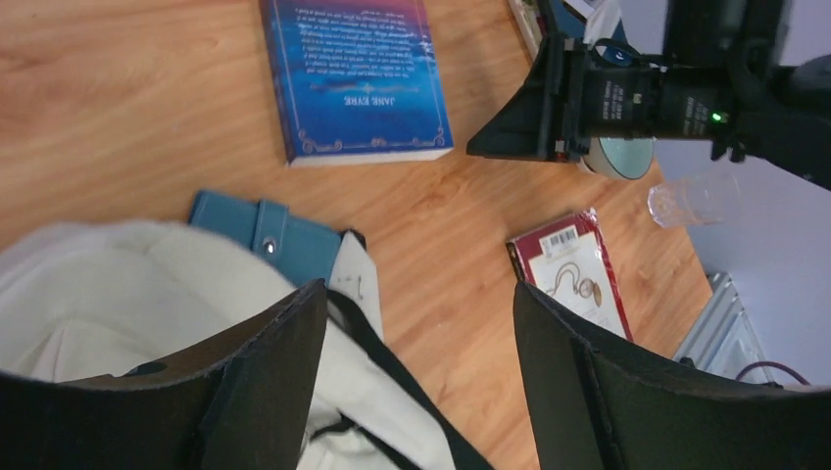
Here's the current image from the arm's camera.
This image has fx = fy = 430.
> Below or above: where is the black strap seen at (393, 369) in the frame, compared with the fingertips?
Below
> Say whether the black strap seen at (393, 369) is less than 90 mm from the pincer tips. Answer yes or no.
No
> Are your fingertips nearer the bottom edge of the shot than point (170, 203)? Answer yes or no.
Yes
